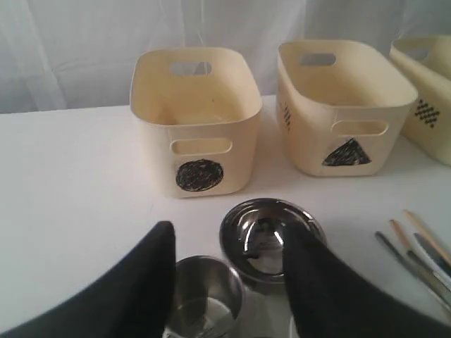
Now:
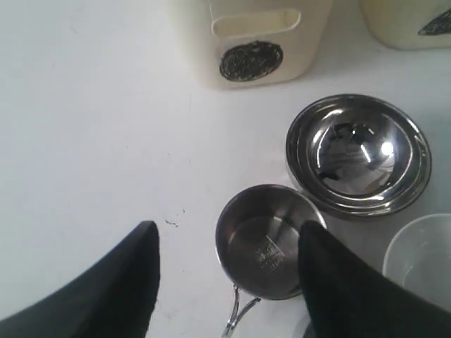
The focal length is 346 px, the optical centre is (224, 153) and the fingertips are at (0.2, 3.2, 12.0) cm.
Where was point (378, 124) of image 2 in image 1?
[286, 218]
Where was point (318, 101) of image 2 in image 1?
[244, 202]
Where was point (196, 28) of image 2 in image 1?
[159, 146]
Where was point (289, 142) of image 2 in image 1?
[222, 230]
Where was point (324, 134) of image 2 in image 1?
[250, 227]
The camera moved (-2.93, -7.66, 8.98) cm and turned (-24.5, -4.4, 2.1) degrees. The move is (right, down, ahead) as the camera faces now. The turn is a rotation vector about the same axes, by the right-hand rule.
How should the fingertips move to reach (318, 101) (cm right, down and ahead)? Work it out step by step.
Match in image 1: (244, 202)
Lens distortion: small
Corrected for the turn = (244, 202) rotated by (24.5, 4.4, -2.1) degrees = (271, 49)
Disparity in y = 49 − 101 = -52 px
Pixels from centre = 49 − 153 = -104 px
Depth = (focal length × move down − pixels from centre × move ahead) / disparity = (346 × (-7.66) − (-104) × 8.98) / (-52) = (-2650.36 − (-933.92)) / (-52) = -1716.44 / (-52) = 33.0 cm
Right of the camera = (x − centre x) × depth / focal length = (318 − 224) × 33.0 / 346 = 9.0 cm
Down from the camera = (y − centre y) × depth / focal length = (101 − 153) × 33.0 / 346 = -5.0 cm
Offset = (right, down, depth) − fingertips = (9.0, -5.0, 33.0) − (0.2, 3.2, 12.0) = (8.8, -8.2, 21.0) cm
Between the fingers? no
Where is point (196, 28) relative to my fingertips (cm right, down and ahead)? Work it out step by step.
Match in image 1: (159, 146)
Lens distortion: small
Corrected for the turn = (159, 146) rotated by (24.5, 4.4, -2.1) degrees = (178, -10)
Disparity in y = -10 − 28 = -38 px
Pixels from centre = -10 − 153 = -163 px
Depth = (focal length × move down − pixels from centre × move ahead) / disparity = (346 × (-7.66) − (-163) × 8.98) / (-38) = (-2650.36 − (-1463.74)) / (-38) = -1186.62 / (-38) = 31.2 cm
Right of the camera = (x − centre x) × depth / focal length = (196 − 224) × 31.2 / 346 = -2.5 cm
Down from the camera = (y − centre y) × depth / focal length = (28 − 153) × 31.2 / 346 = -11.3 cm
Offset = (right, down, depth) − fingertips = (-2.5, -11.3, 31.2) − (0.2, 3.2, 12.0) = (-2.7, -14.5, 19.2) cm
Between the fingers? no
